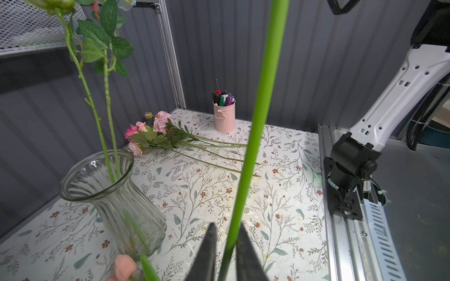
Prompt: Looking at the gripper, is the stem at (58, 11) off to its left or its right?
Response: Left.

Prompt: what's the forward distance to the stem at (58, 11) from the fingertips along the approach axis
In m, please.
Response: Roughly 0.23 meters.

